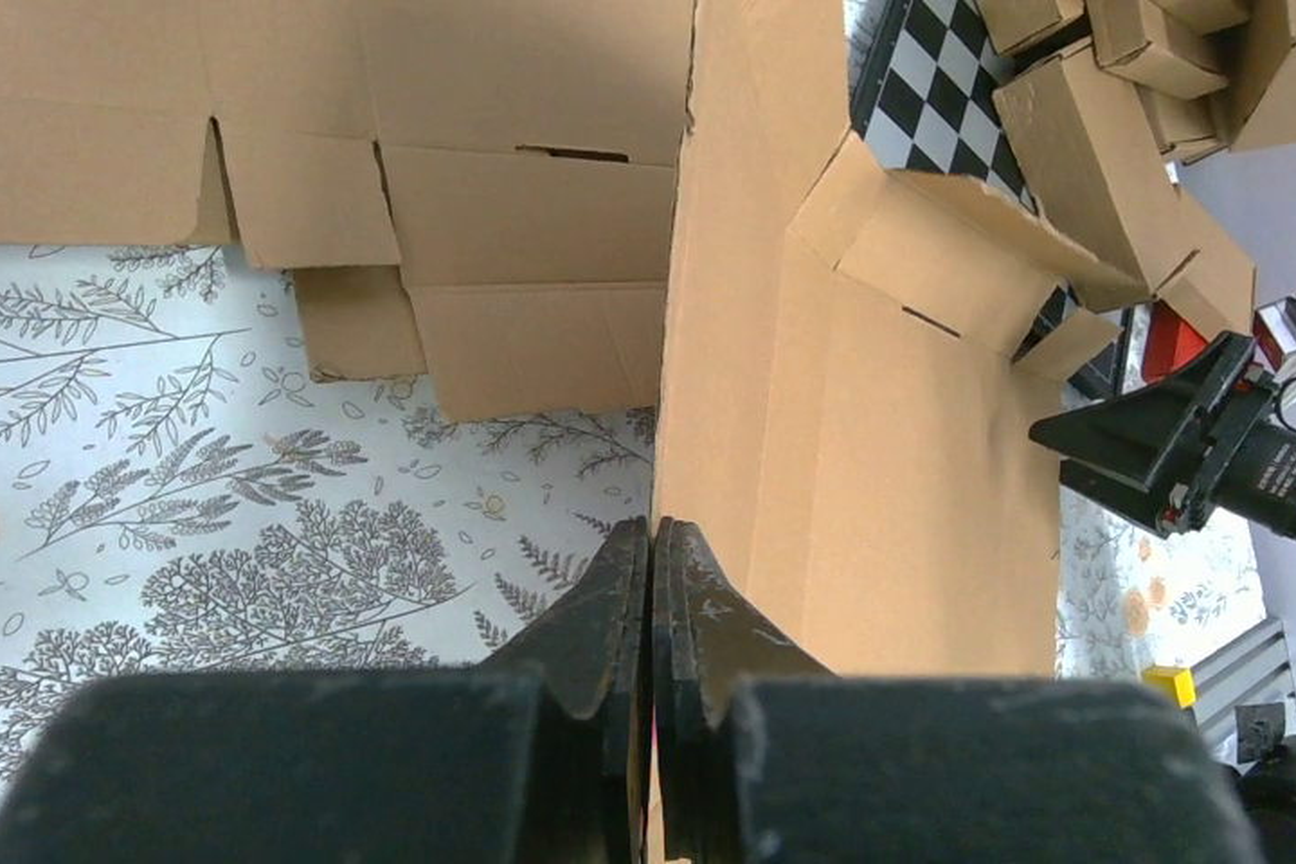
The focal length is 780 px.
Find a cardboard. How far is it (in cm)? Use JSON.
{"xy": [1070, 108], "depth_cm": 51.8}
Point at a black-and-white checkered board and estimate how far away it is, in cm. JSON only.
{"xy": [931, 126], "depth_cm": 50.6}
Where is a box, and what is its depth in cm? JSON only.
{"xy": [1154, 53], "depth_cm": 51.6}
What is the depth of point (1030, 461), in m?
0.52
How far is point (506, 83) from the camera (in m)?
0.35
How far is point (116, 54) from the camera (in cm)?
26.9
